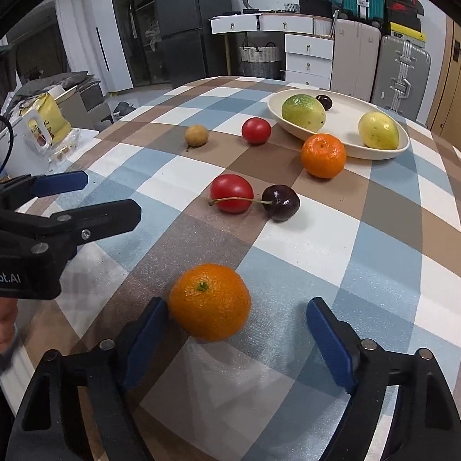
Which one, the yellow fruit at (195, 135) or the dark cherry at (286, 202), is not the rightmost of the two?
(A) the yellow fruit
(B) the dark cherry
A
Would the plate at (343, 117) sit on the left once the photo is rotated through 180 degrees?
(A) yes
(B) no
A
In standard pixel coordinates, does the yellow fruit at (195, 135) have a smaller x-coordinate than the dark cherry at (286, 202)?
(A) no
(B) yes
B
